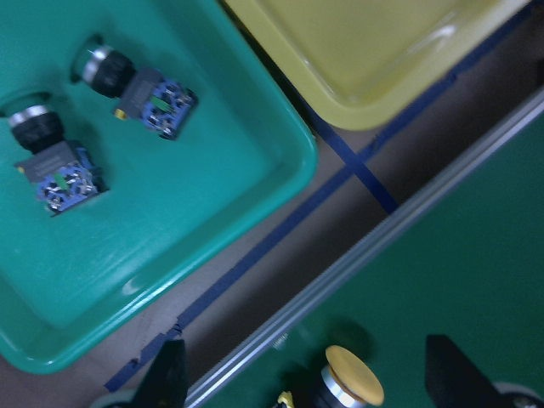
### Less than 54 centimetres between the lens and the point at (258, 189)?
Yep.

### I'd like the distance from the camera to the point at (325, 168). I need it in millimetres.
290 millimetres.

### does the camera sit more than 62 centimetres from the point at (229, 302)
Nope.

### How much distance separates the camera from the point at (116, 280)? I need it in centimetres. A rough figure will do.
29 centimetres.

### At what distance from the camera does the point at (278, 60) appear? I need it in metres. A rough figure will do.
0.25 metres.

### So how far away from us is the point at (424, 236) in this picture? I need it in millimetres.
231 millimetres.

